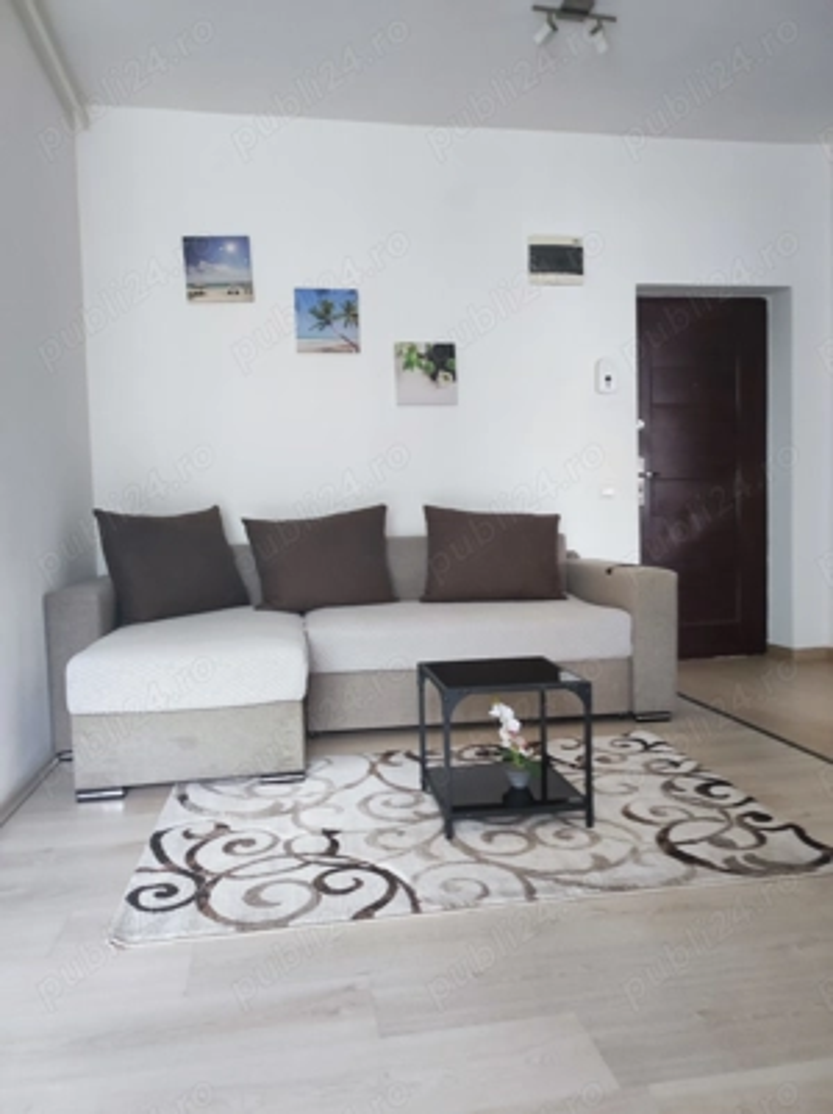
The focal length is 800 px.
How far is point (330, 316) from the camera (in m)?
3.881
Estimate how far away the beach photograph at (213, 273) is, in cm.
380.6
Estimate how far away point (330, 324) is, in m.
3.881
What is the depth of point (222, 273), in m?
3.793
